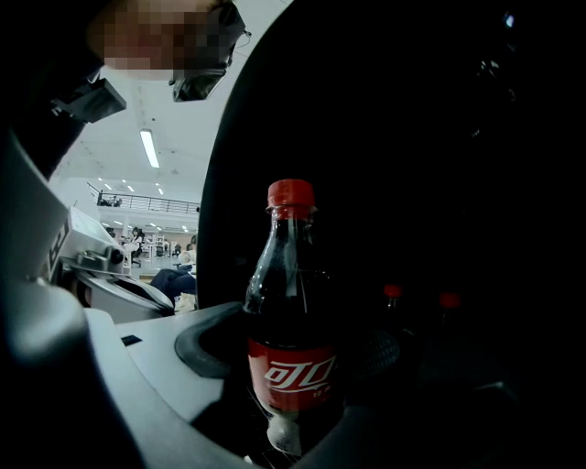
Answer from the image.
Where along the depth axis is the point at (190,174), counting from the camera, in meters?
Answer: Around 2.909 m
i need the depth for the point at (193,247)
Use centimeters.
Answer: Around 223.6 cm
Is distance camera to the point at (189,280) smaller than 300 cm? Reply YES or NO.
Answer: YES
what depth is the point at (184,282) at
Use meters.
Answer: Around 1.231 m
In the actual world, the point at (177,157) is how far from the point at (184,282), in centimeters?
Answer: Around 273.1 cm
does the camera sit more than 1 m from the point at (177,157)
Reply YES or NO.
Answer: YES
